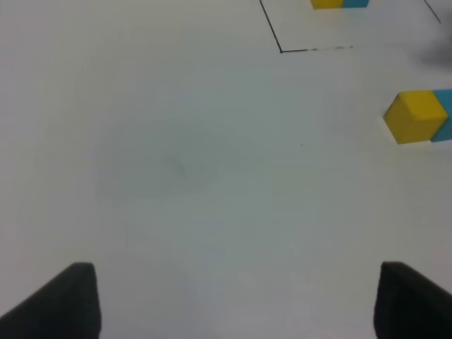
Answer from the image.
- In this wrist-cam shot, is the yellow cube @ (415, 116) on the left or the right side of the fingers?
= right
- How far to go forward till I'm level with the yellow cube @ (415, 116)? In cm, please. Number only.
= 31.8
